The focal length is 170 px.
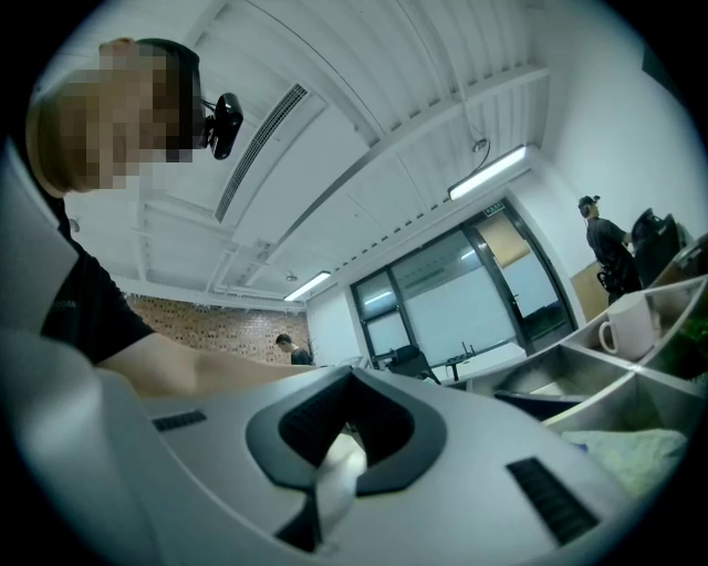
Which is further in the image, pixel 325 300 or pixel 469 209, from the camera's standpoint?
pixel 325 300

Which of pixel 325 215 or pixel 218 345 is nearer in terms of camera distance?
pixel 325 215

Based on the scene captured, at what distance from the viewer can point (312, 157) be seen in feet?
3.767

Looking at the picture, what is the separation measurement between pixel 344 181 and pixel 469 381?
183.8 centimetres

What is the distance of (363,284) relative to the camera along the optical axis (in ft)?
11.809

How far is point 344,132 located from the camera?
3.327 feet

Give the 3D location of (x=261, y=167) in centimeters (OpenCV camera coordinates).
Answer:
(-79.5, -97.2, 115.0)

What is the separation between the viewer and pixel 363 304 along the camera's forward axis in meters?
3.508

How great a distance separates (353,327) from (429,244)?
2181 millimetres

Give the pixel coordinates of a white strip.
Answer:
(339, 465)

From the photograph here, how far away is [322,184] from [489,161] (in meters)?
2.471

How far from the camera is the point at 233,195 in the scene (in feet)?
4.140

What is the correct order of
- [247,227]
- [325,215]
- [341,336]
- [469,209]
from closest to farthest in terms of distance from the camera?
[247,227], [325,215], [469,209], [341,336]

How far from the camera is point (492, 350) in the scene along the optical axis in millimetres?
1939

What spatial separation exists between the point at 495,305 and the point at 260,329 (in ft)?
14.507

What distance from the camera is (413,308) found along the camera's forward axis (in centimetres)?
292.1

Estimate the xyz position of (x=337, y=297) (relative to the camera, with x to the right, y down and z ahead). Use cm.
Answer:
(-37.4, 35.8, 360.4)

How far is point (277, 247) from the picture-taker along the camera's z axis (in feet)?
7.332
